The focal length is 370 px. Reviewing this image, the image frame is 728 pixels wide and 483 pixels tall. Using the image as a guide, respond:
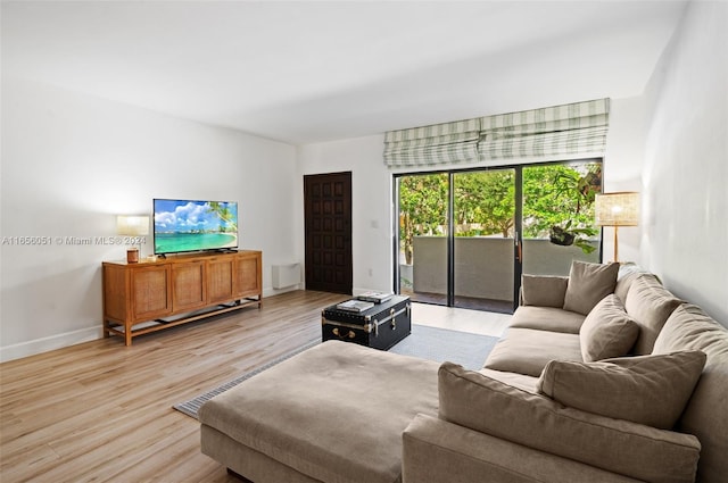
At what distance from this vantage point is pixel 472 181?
16.5 feet

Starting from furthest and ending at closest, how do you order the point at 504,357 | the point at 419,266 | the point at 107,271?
the point at 419,266, the point at 107,271, the point at 504,357

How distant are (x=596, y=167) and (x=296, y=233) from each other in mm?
4491

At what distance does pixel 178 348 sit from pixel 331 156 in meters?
3.72

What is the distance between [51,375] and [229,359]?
1.33 m

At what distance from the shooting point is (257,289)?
5.00 meters

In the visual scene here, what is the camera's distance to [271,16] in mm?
2363

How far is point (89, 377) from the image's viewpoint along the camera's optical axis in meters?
2.89

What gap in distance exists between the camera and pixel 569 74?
335 cm

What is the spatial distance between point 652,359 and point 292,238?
5.79 meters

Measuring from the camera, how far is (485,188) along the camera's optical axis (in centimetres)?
494

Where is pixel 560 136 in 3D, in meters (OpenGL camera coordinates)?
(2.26, 1.20, -4.29)

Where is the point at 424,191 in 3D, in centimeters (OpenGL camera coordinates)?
(88, 72, -540)

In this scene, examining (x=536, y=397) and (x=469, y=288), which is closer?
(x=536, y=397)

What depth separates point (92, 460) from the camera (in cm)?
192

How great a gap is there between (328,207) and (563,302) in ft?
13.0

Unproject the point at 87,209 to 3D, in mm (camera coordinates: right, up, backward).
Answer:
(-2796, 321, -3770)

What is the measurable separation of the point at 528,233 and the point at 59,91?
5.25 meters

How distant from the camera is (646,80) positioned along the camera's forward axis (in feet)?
11.5

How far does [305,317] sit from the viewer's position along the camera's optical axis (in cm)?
460

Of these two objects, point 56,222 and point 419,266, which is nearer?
point 56,222

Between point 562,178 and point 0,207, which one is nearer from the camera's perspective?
point 0,207

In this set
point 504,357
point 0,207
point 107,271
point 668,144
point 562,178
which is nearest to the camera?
point 504,357
